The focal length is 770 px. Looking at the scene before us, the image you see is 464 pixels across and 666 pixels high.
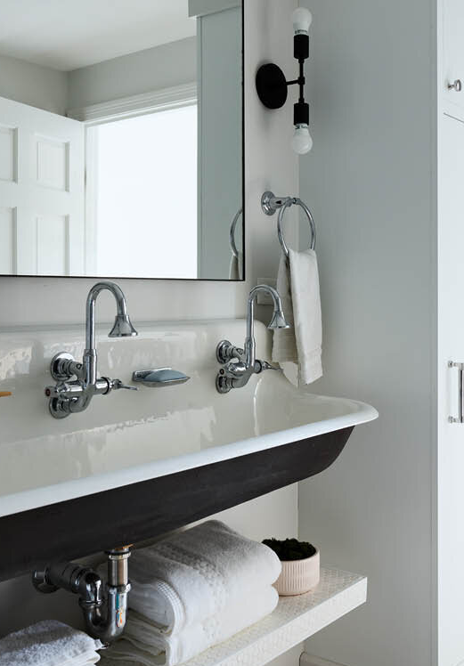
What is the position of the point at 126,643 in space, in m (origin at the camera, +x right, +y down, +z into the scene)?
(-0.20, 0.60, 1.48)

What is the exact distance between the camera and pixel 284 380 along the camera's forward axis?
2.11 metres

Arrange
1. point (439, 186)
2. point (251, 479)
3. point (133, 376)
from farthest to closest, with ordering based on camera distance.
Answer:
point (439, 186), point (133, 376), point (251, 479)

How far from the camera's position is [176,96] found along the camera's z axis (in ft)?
6.56

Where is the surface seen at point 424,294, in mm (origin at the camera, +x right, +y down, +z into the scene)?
(521, -104, 2108)

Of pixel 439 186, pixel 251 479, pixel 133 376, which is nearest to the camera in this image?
pixel 251 479

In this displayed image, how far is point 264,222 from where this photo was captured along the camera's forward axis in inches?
87.8

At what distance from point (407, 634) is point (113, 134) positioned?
1.55 metres

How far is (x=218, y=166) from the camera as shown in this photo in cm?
209

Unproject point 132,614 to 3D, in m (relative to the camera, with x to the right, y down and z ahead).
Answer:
(-0.20, 0.55, 1.49)

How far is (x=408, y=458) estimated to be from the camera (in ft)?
7.02

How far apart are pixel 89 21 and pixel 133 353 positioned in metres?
0.76

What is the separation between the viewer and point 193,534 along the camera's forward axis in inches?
68.5

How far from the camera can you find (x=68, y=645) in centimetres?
131

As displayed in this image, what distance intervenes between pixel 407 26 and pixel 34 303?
126 centimetres

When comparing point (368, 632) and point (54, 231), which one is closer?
point (54, 231)

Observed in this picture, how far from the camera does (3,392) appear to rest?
1448 mm

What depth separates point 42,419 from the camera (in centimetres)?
155

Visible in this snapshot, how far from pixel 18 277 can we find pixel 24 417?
0.98 feet

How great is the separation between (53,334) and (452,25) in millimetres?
1404

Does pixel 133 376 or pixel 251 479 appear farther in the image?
pixel 133 376

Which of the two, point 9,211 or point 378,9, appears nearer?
point 9,211

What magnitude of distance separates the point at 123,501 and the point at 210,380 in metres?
0.81
